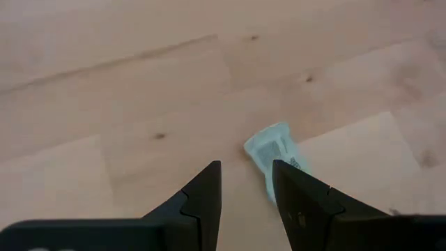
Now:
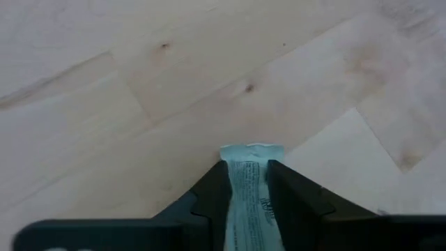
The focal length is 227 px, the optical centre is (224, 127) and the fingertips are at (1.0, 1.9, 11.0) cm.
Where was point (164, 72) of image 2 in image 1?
[250, 55]
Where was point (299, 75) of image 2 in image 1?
[349, 79]
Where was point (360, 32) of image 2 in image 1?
[406, 56]
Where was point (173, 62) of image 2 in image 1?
[258, 50]
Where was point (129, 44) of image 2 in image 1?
[230, 33]
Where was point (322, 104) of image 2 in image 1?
[363, 104]
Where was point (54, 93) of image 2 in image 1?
[175, 57]
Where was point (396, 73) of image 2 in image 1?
[431, 93]
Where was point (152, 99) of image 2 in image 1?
[238, 72]
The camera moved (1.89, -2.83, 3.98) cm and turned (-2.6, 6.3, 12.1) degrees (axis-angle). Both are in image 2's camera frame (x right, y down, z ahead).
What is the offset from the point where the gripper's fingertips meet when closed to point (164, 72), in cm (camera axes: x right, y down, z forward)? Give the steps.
Match in image 1: (250, 55)
Lens distortion: small
With the camera's turn undone = (250, 55) rotated by (2.6, -6.3, -12.1) degrees = (208, 42)
Shift in x = 208 - 164 = 44 px
Pixels from centre = 208 - 224 = -16 px
Depth = (focal length · move right - pixels from centre · move ahead) / shift = (227 · 1.89 - (-16) · 3.98) / 44 = (429.03 - (-63.68)) / 44 = 492.71 / 44 = 11.2 cm
Right of the camera = (x - centre x) · depth / focal length = (164 - 224) · 11.2 / 227 = -3.0 cm
Down from the camera = (y - centre y) · depth / focal length = (72 - 127) · 11.2 / 227 = -2.7 cm
From the fingertips = (right, down, depth) - fingertips = (-3.0, -2.7, 11.2) - (1.0, 1.9, 11.0) = (-4.0, -4.6, 0.2) cm
Would the fingertips close on that exact spot? no
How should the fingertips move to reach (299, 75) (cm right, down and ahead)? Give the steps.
Match in image 1: (349, 79)
Lens distortion: small
With the camera's turn undone = (349, 79) rotated by (2.6, -6.3, -12.1) degrees = (307, 49)
Shift in y = 49 - 75 = -26 px
Pixels from centre = 49 - 127 = -78 px
Depth = (focal length · move down - pixels from centre · move ahead) / shift = (227 · (-2.83) - (-78) · 3.98) / (-26) = (-642.41 - (-310.44)) / (-26) = -331.97 / (-26) = 12.8 cm
Right of the camera = (x - centre x) · depth / focal length = (299 - 224) · 12.8 / 227 = 4.2 cm
Down from the camera = (y - centre y) · depth / focal length = (75 - 127) · 12.8 / 227 = -2.9 cm
From the fingertips = (right, down, depth) - fingertips = (4.2, -2.9, 12.8) - (1.0, 1.9, 11.0) = (3.2, -4.8, 1.8) cm
Would the fingertips close on that exact spot? no
